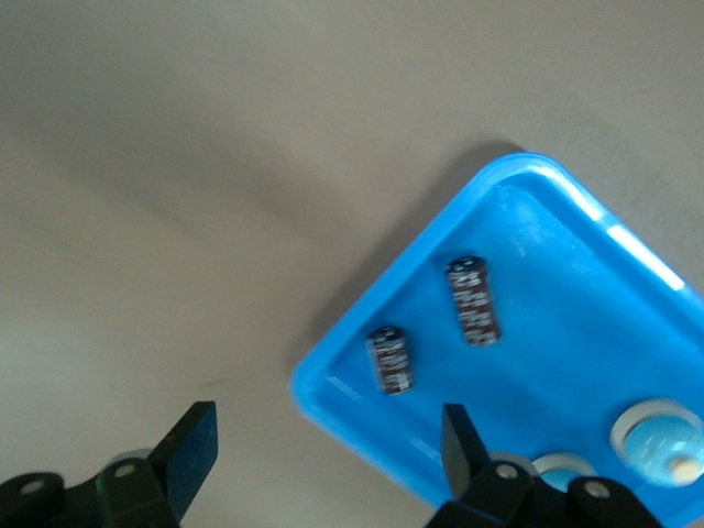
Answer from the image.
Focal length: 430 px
camera to pixel [179, 261] longer than camera to pixel [647, 65]? (Y/N)
Y
Checking: how far is the capacitors seen at [391, 361] from pixel [647, 65]?
About 26 centimeters
What is the distance between the camera and pixel [641, 405]?
About 34 centimeters
Is the capacitors seen at [391, 361] in excess of 60 centimeters from the lens? (Y/N)
N
What depth would a depth sensor at the camera report for pixel [653, 383]?
About 33 centimeters
What's the camera depth reading for pixel [624, 326]?
About 32 centimeters
